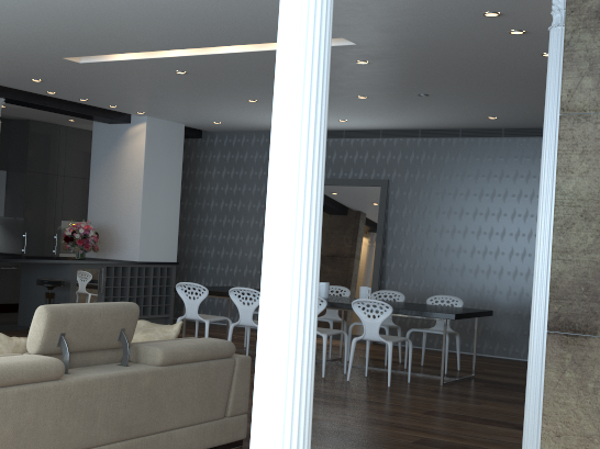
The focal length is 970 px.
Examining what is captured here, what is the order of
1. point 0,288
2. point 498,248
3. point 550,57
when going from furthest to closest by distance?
1. point 0,288
2. point 498,248
3. point 550,57

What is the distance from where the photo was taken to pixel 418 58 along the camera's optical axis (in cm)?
862

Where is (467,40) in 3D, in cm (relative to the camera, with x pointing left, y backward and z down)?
(-129, -779, -144)

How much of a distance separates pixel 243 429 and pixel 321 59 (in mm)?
3876

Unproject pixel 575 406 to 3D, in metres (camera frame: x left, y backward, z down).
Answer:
(-1.24, -4.55, 0.83)

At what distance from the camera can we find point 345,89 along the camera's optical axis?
10.5 metres

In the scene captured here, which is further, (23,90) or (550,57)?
(23,90)

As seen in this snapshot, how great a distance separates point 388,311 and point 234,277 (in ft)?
18.7

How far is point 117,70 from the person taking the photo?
32.5 ft

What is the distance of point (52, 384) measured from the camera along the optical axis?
4.67 meters

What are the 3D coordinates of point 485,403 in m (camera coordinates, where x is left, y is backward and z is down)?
(-1.65, -8.94, 1.61)

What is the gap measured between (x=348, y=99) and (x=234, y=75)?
1.78 metres

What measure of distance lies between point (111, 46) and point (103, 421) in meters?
4.51

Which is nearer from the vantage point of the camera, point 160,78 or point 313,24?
point 313,24

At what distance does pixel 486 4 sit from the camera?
666 cm

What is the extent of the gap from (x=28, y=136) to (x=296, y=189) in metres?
12.6

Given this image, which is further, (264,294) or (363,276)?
(363,276)

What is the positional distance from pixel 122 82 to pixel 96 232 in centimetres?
303

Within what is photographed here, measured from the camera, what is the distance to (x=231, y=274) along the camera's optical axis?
1497 centimetres

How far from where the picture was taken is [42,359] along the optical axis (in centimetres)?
467

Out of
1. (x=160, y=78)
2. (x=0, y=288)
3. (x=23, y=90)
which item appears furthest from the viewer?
(x=0, y=288)

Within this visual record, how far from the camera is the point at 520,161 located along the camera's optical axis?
42.6ft

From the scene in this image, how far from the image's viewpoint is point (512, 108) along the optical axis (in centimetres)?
1130
